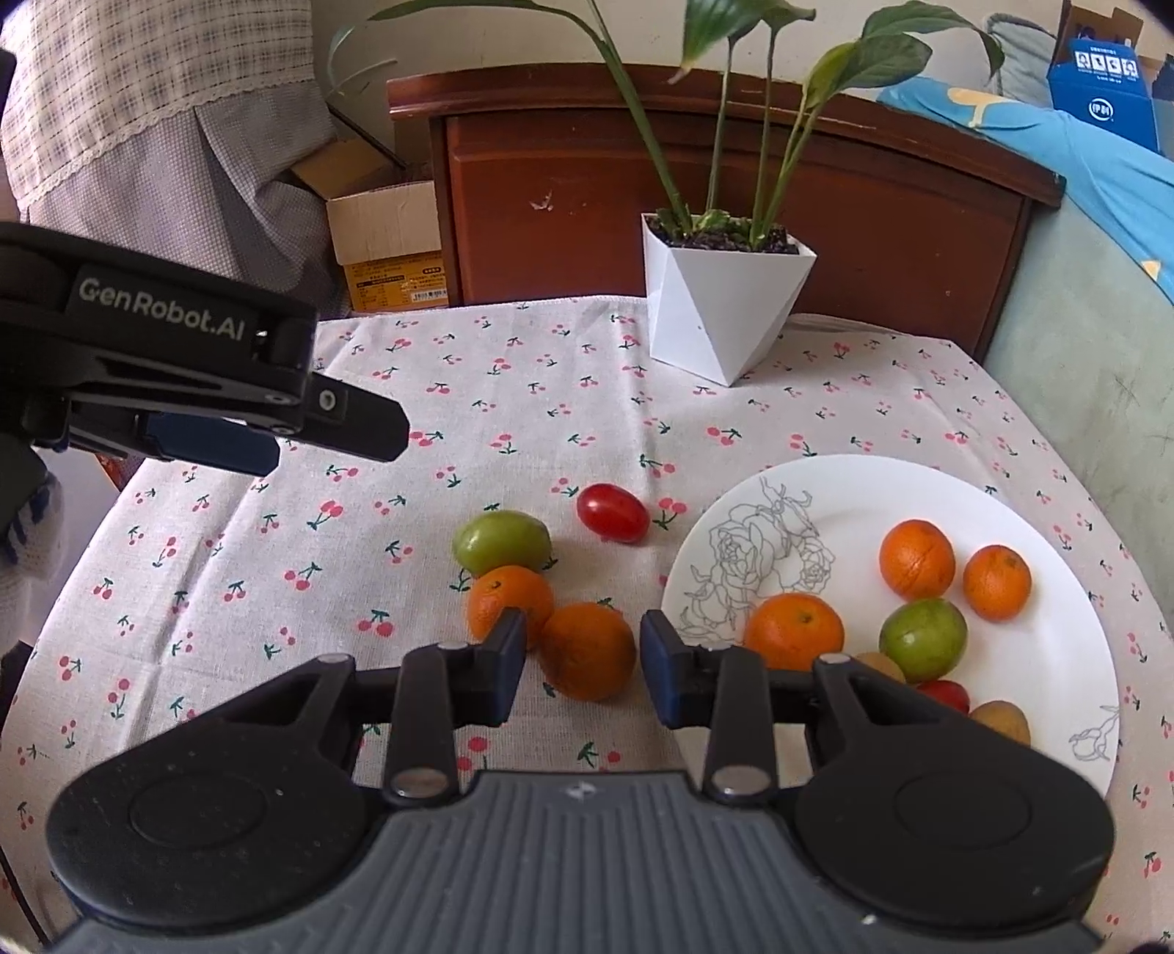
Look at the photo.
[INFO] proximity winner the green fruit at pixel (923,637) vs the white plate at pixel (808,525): The green fruit
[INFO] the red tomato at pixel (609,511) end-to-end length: 3.1 centimeters
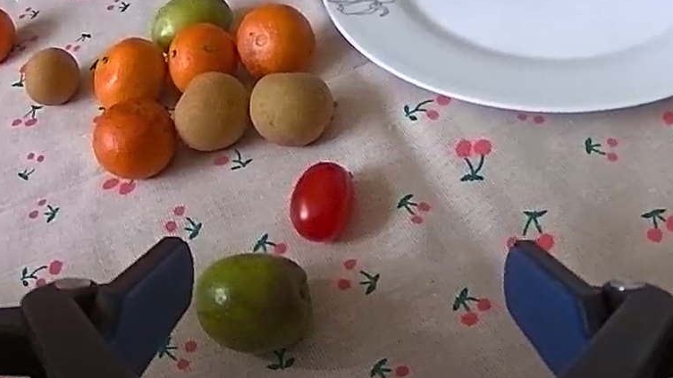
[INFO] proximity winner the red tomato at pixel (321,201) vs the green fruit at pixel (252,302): The green fruit
